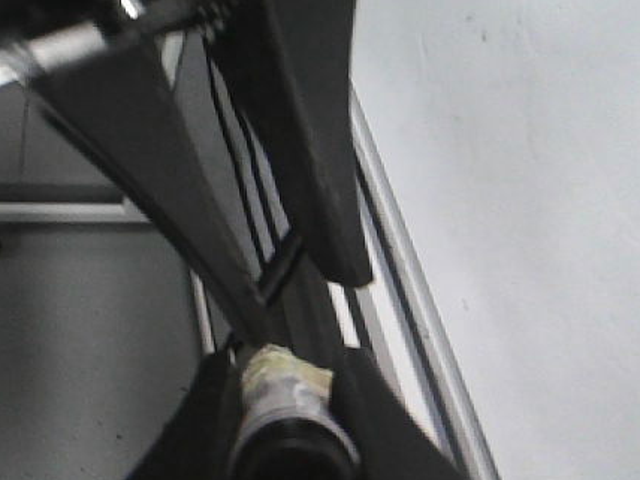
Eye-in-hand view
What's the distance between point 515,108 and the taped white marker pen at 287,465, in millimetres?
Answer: 305 mm
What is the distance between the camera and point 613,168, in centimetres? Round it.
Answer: 30 cm
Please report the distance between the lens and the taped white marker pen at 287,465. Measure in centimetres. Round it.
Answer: 8 cm
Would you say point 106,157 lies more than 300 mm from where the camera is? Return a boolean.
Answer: false
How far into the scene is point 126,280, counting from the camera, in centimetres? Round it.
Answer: 130 cm
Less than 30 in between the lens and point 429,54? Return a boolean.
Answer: true
